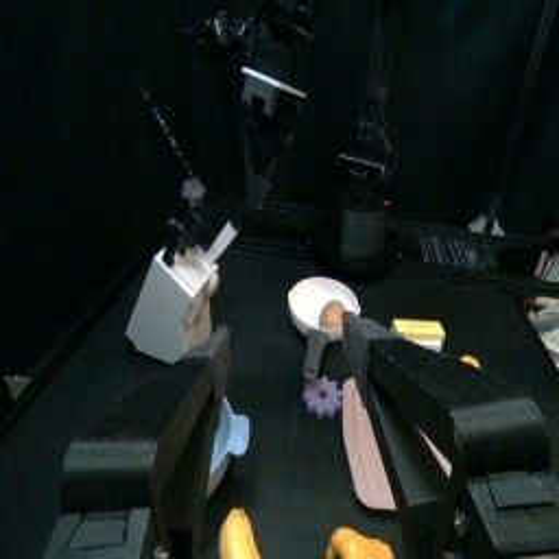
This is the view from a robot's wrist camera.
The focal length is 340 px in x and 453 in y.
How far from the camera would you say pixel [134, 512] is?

Approx. 69 mm.

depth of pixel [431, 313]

Approx. 646 mm.

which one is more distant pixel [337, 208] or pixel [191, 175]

Pixel [191, 175].

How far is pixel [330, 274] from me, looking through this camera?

Approx. 723 mm.

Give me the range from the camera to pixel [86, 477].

Approx. 69 mm.

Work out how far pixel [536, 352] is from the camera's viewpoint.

Approx. 580 mm.

